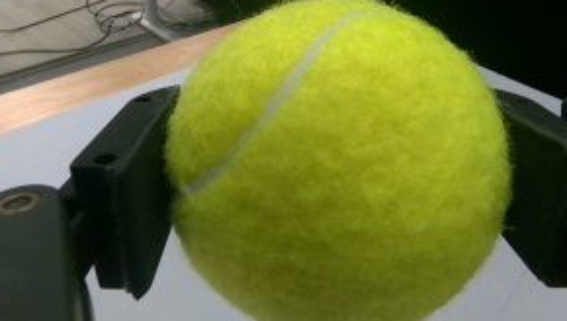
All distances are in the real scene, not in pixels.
Question: what is distance between the spot at pixel column 169, row 36 and the spot at pixel column 26, row 49
Answer: Approximately 0.605 m.

Question: what is distance between the spot at pixel column 192, row 51 and the spot at pixel column 180, row 26
Answer: Approximately 1.708 m.

Question: what is distance between the spot at pixel column 489, row 18 and the spot at pixel column 49, row 169
Answer: Approximately 1.069 m.

Question: Which has the larger distance to the camera, the spot at pixel column 49, row 169 or the spot at pixel column 192, row 51?
Answer: It's the spot at pixel column 192, row 51.

Question: Which one is more distant from the lens: the spot at pixel column 501, row 18 or the spot at pixel column 26, row 49?
Answer: That's the spot at pixel column 26, row 49.

Question: What distance is the spot at pixel column 180, row 26 from the camera at?
Answer: Estimated at 2.147 m.

Question: The spot at pixel column 169, row 36 farther than the spot at pixel column 489, row 18 by?
Answer: I'd say 0.970 m.

